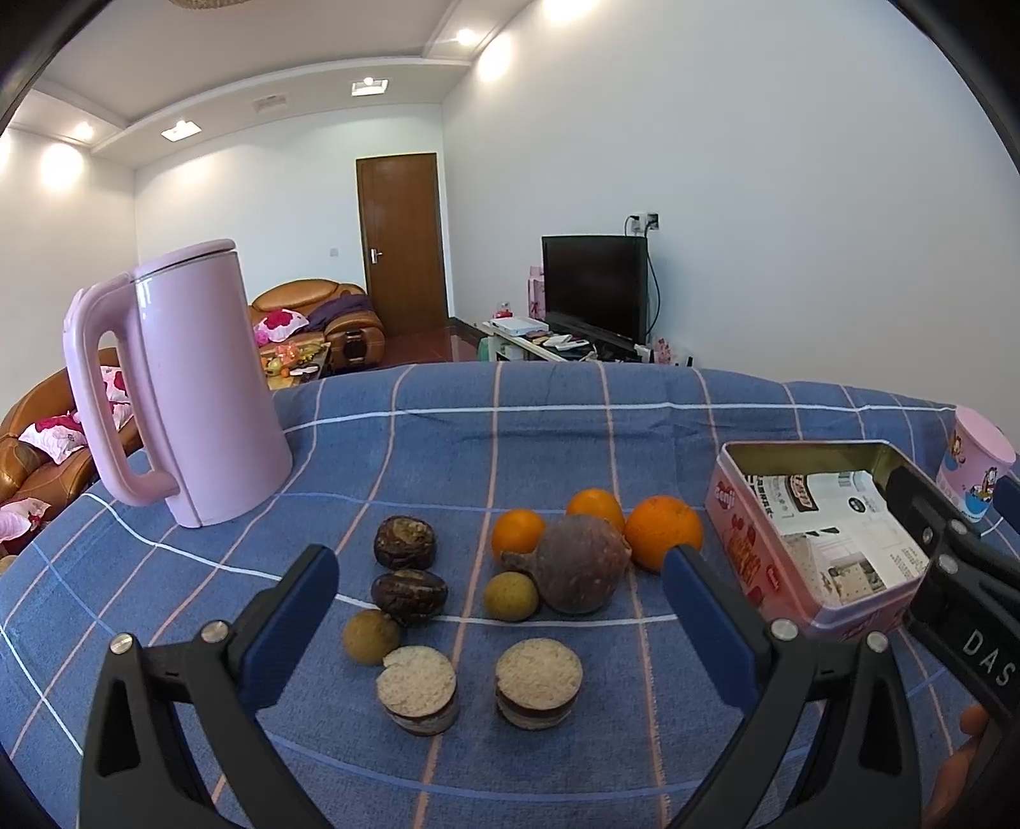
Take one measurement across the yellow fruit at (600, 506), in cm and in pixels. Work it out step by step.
True size ≈ 3.2 cm
Endpoints: (573, 497), (623, 515)
Size in the image = √((623 - 573)² + (515 - 497)²) = 53 px
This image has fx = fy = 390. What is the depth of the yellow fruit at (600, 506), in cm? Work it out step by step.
Distance from the camera = focal length · true size / size in the image = 390 · 3.2 / 53 = 23.5 cm
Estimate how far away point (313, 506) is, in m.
0.27
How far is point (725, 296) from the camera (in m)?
1.16
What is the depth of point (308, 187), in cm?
308.6
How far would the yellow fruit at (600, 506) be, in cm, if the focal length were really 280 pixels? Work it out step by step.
Distance from the camera = focal length · true size / size in the image = 280 · 3.2 / 53 = 16.9 cm
